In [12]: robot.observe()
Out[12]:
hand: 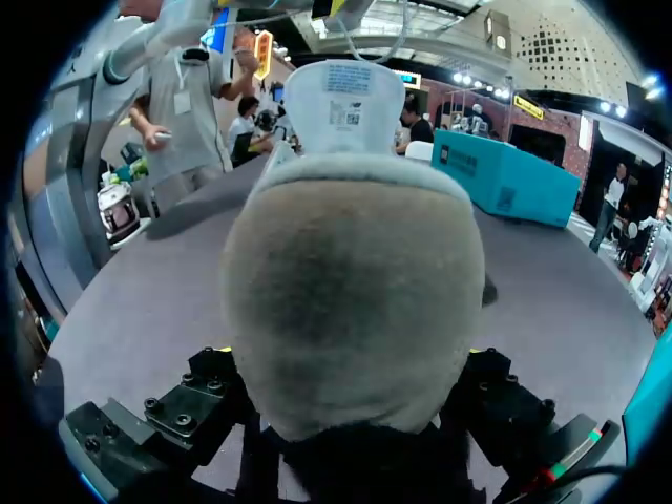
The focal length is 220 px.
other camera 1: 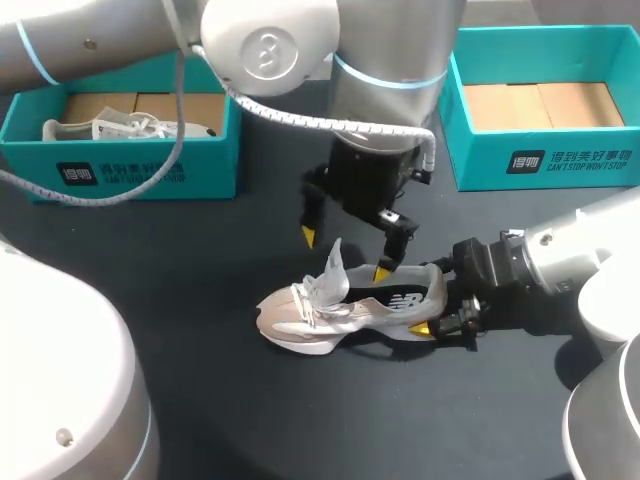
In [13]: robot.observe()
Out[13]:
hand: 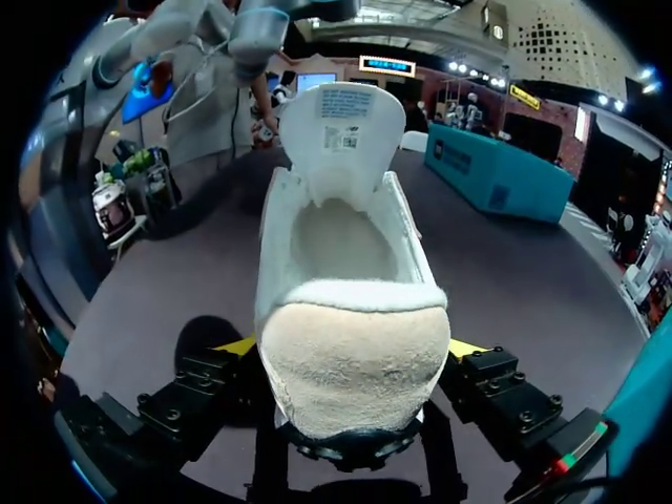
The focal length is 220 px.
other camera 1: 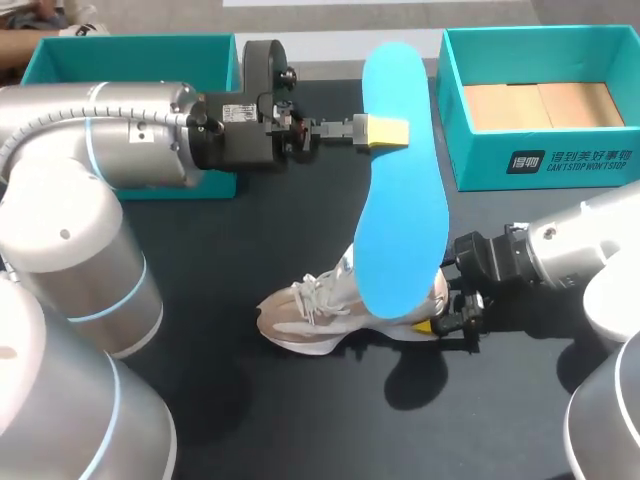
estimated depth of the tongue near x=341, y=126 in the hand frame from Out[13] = 12.0 centimeters
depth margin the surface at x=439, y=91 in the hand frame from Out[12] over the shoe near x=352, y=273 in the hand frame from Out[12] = 421.9 centimeters
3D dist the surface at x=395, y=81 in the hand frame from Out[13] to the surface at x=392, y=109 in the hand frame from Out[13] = 652.2 centimeters
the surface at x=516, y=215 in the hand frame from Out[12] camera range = 35.4 centimeters
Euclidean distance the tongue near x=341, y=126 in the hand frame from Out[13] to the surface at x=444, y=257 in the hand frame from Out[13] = 19.7 centimeters
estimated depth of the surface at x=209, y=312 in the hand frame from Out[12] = 15.0 centimeters
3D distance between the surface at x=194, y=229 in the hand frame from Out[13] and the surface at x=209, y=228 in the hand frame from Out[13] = 3.0 centimeters
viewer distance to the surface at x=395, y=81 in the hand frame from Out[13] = 448.1 centimeters
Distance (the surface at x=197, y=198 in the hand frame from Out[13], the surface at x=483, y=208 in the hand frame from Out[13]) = 59.1 centimeters
